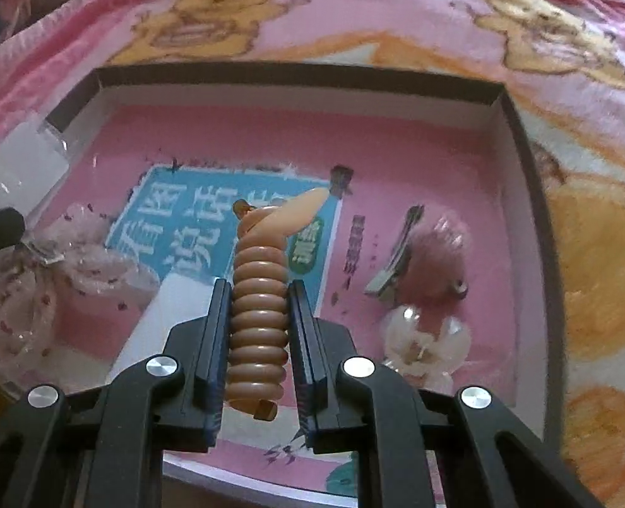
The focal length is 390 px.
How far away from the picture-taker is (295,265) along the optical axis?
0.186 m

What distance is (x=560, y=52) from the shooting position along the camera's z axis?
0.933 feet

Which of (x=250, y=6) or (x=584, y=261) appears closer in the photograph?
(x=584, y=261)

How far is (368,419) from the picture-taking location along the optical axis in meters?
0.071

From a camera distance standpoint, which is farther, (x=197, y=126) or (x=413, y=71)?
(x=197, y=126)

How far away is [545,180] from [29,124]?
0.308m

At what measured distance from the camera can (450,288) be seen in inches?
6.17

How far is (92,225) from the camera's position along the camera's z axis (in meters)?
0.178

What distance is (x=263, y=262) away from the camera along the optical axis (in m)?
0.118

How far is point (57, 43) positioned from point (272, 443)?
500 mm

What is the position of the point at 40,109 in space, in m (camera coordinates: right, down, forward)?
(-0.262, -0.134, 0.289)

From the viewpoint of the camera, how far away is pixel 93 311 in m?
0.152

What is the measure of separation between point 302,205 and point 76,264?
107 mm

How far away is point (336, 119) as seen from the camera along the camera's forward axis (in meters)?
0.238

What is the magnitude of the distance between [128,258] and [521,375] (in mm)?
183

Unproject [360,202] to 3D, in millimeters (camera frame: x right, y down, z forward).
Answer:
(26, -27, 205)

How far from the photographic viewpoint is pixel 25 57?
1.098 ft

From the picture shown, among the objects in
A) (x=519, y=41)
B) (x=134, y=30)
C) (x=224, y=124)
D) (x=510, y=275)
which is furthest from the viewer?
(x=134, y=30)

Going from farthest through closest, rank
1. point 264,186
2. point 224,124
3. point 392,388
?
1. point 224,124
2. point 264,186
3. point 392,388

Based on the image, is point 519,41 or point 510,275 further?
point 519,41

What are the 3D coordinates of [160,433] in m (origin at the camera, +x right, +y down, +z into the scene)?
(-0.028, 0.036, 0.065)

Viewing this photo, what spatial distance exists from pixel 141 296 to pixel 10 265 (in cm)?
7.1

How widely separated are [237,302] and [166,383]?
0.040m
